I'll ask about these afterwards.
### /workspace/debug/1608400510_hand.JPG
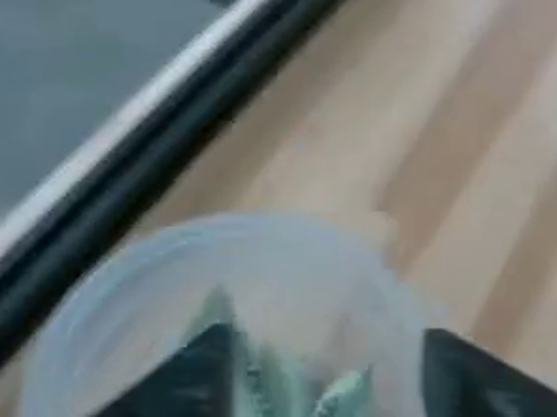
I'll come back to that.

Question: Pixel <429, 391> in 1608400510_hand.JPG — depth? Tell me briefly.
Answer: It's 3.9 inches away.

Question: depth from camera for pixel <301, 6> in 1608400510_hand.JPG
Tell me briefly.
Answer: Pixel <301, 6> in 1608400510_hand.JPG sits about 11.6 inches away.

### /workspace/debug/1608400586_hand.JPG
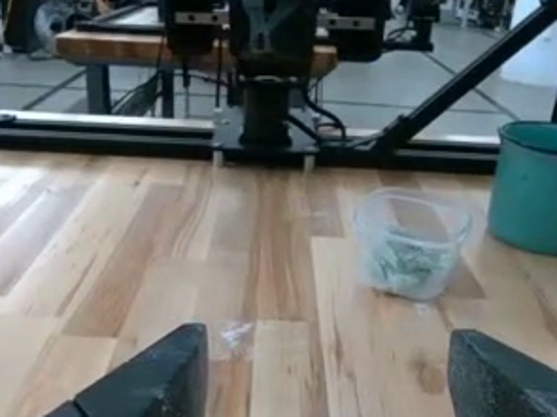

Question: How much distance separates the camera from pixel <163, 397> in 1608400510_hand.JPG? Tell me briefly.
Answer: It's 3.0 inches away.

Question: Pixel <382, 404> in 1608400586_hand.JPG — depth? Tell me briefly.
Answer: 13.6 inches from the camera.

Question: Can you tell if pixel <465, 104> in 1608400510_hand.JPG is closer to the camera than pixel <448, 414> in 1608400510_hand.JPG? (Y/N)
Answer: N

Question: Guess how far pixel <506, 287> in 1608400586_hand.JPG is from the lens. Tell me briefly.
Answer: Estimated at 19.0 inches.

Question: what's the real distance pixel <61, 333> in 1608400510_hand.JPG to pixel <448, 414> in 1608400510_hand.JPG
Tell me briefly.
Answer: Approximately 4.2 inches.

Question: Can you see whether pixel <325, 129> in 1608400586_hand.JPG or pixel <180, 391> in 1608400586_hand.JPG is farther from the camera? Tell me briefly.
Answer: Pixel <325, 129> in 1608400586_hand.JPG, it's more distant.

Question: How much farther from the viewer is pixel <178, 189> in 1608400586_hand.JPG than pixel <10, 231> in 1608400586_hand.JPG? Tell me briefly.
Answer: Approximately 4.5 inches.

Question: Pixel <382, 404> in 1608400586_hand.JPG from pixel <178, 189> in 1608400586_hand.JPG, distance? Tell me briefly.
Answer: Close to 14.4 inches.

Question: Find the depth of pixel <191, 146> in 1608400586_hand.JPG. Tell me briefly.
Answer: 29.1 inches from the camera.

